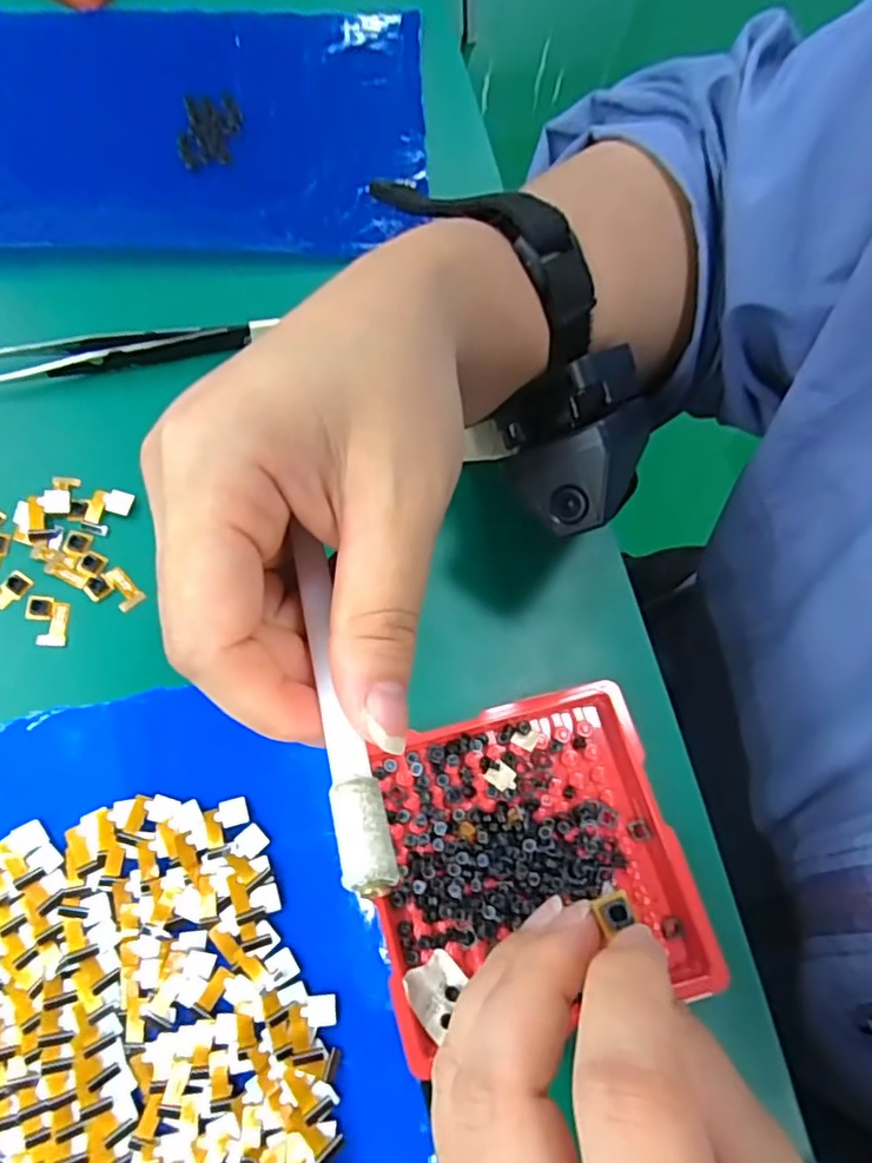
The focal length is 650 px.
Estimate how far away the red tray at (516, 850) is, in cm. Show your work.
Endpoints: (593, 682), (687, 1002)
True size: about 10.8 cm
Size in the image = sqrt((687 - 593)^2 + (1002 - 682)^2) = 334 px
Distance from the camera = focal length * true size / size in the image = 650 * 10.8 / 334 = 21.0 cm
